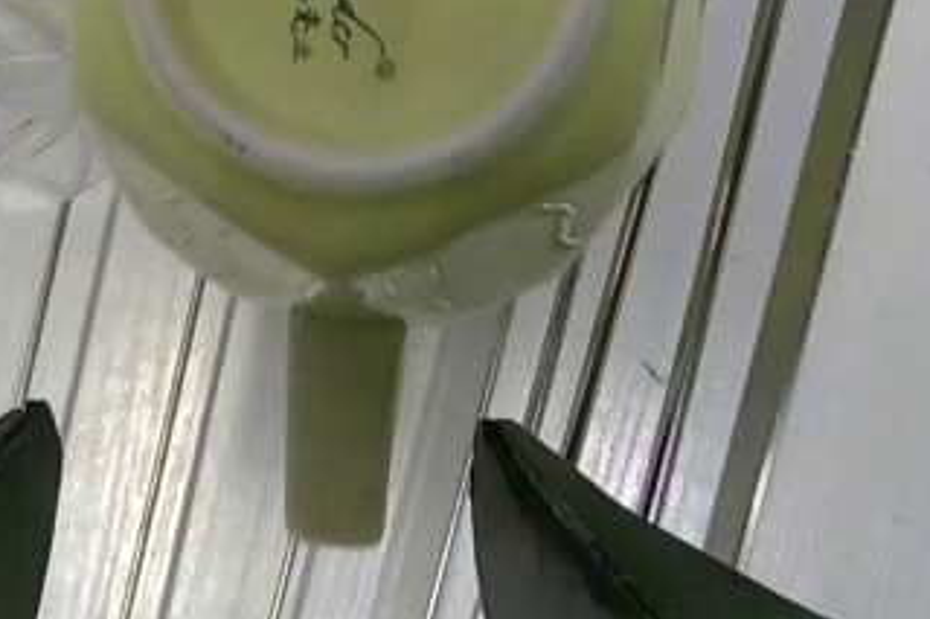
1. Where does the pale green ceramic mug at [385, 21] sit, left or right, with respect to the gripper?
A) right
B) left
A
